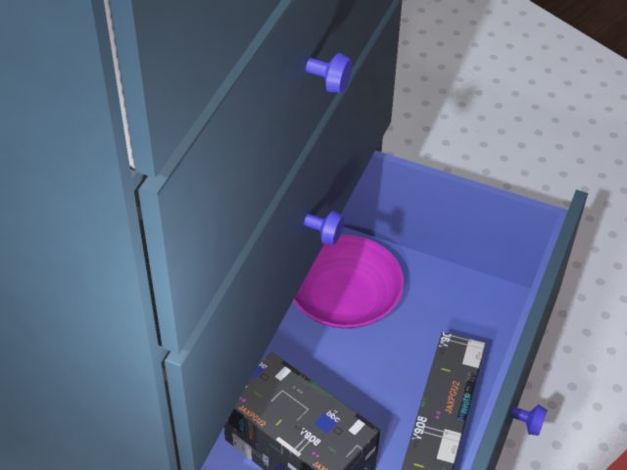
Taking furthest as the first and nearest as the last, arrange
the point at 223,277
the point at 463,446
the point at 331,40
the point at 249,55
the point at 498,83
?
1. the point at 498,83
2. the point at 463,446
3. the point at 331,40
4. the point at 223,277
5. the point at 249,55

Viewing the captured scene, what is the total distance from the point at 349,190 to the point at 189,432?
1.027 ft

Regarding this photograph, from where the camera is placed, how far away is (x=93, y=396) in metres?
0.795

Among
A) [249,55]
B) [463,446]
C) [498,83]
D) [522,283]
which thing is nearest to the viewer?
[249,55]

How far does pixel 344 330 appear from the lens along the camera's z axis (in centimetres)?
115.1

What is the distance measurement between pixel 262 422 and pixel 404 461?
0.131 m

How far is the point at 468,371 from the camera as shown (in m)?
1.075

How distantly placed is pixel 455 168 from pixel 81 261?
28.15 inches

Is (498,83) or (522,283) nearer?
(522,283)

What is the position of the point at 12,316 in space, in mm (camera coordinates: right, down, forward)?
(-200, 54, 758)

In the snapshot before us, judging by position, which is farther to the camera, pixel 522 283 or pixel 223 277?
pixel 522 283

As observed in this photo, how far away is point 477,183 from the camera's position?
1117 millimetres

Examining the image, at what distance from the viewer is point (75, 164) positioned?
0.601 m

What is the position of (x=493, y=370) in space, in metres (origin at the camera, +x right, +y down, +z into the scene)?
(0.176, 0.133, 1.122)

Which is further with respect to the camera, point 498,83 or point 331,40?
point 498,83

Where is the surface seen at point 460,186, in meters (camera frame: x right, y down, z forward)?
(0.144, -0.047, 1.121)

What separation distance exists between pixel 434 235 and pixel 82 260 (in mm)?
581

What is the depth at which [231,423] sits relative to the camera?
103.2 centimetres

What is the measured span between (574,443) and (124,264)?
58.8 cm

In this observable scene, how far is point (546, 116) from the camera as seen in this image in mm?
1373

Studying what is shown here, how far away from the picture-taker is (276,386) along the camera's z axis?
1.023 m

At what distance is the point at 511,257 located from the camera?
3.822 feet

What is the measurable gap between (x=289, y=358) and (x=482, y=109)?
436 millimetres
